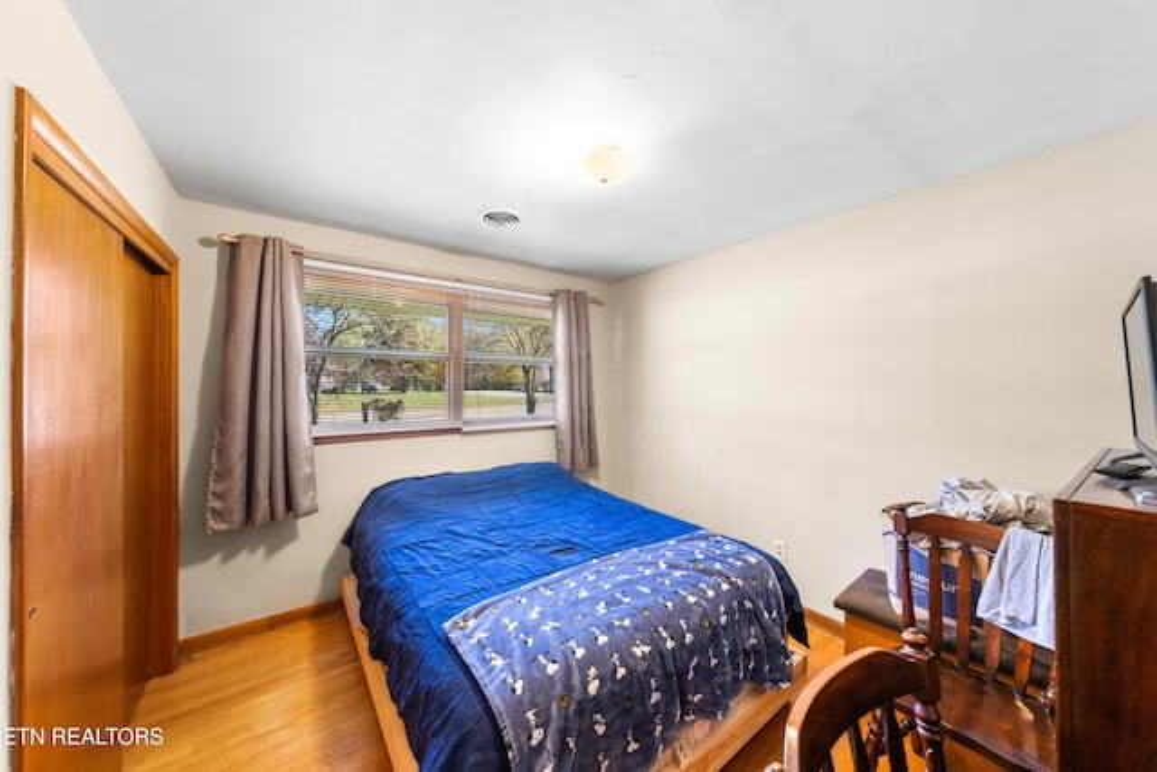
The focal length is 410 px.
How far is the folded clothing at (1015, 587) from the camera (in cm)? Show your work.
Edges: (1015, 526), (1015, 636)
Actual span ≈ 29.8 cm
Span in the image = 636 - 526 = 110 px
Distance from the camera = focal length × actual span / span in the image = 410 × 29.8 / 110 = 111.1 cm
